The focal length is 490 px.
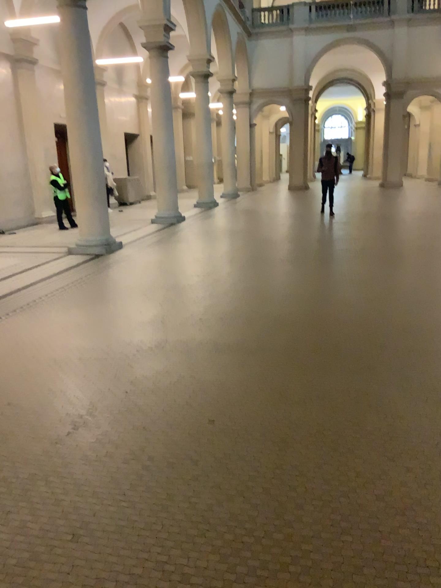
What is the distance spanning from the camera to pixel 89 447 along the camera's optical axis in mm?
2686

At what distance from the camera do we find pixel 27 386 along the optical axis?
3.46 m

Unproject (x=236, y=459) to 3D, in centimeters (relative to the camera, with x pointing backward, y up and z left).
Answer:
(-254, -89, -9)

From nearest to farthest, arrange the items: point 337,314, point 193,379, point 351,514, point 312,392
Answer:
1. point 351,514
2. point 312,392
3. point 193,379
4. point 337,314

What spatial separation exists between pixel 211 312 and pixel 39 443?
2.49 m

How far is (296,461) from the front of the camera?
98.3 inches

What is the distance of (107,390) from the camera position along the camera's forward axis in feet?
11.1

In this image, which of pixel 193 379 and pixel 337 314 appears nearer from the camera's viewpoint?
pixel 193 379

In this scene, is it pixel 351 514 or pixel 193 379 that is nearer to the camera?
pixel 351 514

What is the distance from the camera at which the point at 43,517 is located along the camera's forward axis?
7.11 feet

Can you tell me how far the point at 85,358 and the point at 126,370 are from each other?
1.45 ft

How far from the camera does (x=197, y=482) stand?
2365 mm

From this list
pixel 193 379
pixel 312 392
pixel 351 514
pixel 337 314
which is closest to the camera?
pixel 351 514

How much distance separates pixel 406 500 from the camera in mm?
2191

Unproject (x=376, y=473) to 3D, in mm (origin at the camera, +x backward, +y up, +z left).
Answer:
(-2383, -904, -766)

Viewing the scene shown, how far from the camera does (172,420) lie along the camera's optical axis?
296 cm

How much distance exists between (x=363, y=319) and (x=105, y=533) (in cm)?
318

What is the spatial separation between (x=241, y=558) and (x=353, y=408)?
134 centimetres

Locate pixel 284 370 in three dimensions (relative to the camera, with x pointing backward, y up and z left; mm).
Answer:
(-3598, -605, -480)

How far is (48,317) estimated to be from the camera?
4953mm

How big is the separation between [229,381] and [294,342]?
2.87ft

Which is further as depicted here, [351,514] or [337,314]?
[337,314]

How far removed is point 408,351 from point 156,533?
254 centimetres
